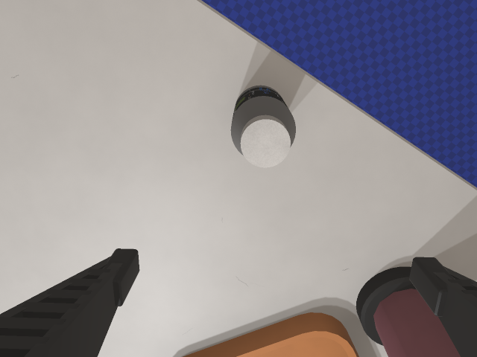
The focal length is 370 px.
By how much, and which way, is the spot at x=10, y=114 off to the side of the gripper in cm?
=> 22.0 centimeters to the left
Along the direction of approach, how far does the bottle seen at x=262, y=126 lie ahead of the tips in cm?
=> Roughly 11.3 centimeters
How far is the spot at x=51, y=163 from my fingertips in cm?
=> Roughly 29.8 centimeters
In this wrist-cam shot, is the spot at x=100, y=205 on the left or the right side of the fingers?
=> Left
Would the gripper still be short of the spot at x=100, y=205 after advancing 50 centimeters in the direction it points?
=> No
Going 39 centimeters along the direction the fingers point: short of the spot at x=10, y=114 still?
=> No
